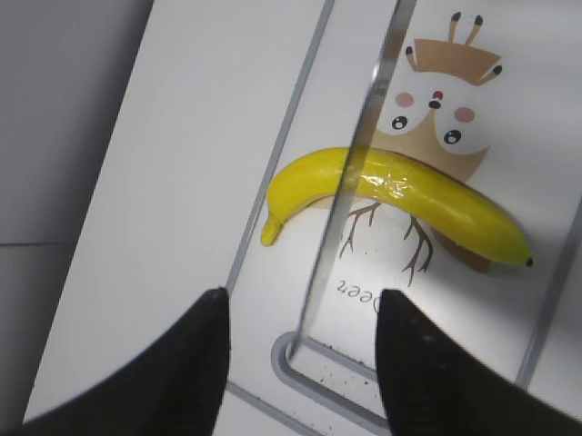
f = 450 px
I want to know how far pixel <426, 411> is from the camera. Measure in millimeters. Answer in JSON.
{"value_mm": 81}
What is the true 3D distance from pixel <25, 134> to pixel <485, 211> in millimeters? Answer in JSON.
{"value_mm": 364}
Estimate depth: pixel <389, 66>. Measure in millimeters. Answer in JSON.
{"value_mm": 336}
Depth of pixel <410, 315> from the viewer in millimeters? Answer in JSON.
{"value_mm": 101}
